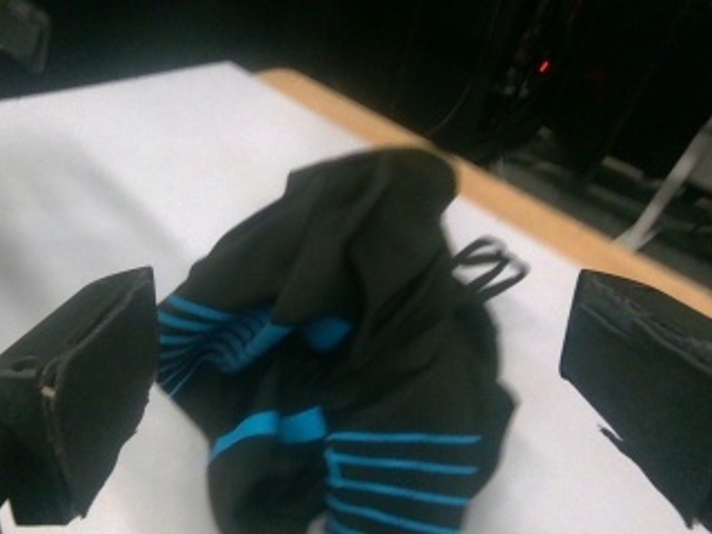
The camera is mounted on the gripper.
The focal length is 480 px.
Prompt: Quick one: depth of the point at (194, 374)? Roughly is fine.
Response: 22 cm

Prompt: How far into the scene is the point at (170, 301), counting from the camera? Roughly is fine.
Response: 19 cm

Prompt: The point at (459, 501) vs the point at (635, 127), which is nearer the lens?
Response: the point at (459, 501)

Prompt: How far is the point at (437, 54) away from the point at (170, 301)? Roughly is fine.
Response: 146 cm

